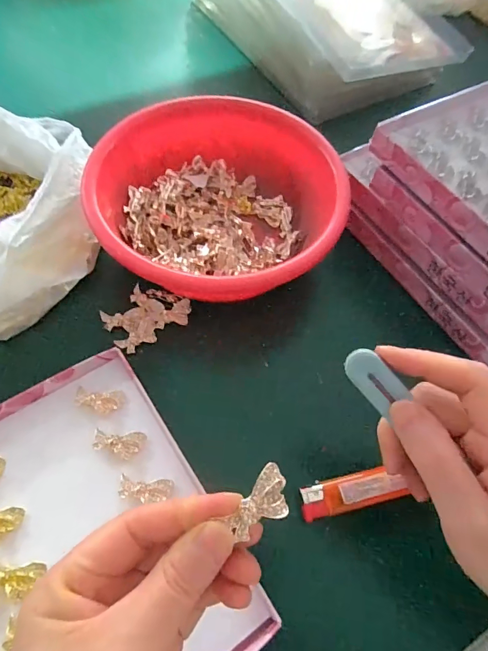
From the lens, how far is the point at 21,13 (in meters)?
0.569

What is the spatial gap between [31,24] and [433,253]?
25.31 inches

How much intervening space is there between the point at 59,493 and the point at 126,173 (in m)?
0.243

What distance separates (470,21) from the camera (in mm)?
575

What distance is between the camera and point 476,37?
58.1 centimetres

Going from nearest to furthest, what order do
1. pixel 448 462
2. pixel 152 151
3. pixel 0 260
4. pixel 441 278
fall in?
1. pixel 448 462
2. pixel 0 260
3. pixel 441 278
4. pixel 152 151

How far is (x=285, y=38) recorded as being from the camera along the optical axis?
0.420 meters

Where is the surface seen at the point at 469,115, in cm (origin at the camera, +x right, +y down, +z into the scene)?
(18.4, -17.1, 33.5)

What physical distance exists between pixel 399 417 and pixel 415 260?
0.177 meters

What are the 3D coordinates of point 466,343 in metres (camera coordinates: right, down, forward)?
(0.169, 0.014, 0.311)

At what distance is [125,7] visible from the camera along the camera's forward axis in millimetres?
650

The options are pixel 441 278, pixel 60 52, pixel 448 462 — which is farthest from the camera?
pixel 60 52

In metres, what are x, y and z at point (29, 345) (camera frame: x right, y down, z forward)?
(-0.185, 0.018, 0.354)

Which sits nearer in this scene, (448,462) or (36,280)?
(448,462)

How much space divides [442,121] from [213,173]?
0.642 feet

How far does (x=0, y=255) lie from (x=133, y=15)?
0.594m

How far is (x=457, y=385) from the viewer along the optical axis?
7.40 inches

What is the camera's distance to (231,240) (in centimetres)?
34.2

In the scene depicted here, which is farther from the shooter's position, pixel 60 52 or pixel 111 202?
pixel 60 52

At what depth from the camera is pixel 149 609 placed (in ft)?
0.477

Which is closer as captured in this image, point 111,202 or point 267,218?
point 111,202

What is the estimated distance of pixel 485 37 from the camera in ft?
1.902

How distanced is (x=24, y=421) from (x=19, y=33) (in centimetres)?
59.8
